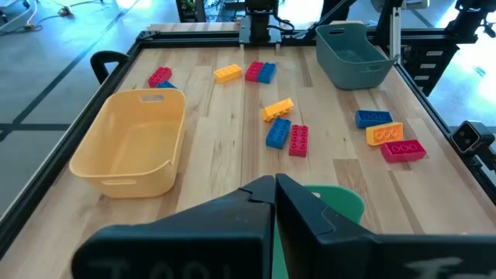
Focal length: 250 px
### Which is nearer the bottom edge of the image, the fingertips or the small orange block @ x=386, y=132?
The fingertips

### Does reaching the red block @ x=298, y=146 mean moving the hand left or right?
right

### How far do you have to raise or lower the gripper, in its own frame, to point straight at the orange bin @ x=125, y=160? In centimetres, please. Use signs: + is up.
-13.0

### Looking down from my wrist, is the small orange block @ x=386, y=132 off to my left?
No

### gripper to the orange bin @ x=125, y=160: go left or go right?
left

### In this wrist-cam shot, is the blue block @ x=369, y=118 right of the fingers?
Yes

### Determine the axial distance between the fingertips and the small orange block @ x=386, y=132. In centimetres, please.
34.3

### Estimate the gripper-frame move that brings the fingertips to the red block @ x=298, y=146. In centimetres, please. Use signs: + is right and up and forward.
(7.5, -10.6, 32.1)

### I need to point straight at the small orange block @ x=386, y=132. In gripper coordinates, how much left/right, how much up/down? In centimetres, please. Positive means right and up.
(24.0, -8.7)

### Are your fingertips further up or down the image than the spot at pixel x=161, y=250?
Up

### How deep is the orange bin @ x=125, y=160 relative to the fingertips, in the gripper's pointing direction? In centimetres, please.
31.5

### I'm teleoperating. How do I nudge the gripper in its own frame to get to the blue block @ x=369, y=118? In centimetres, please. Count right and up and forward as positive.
(22.0, -6.9, 37.8)

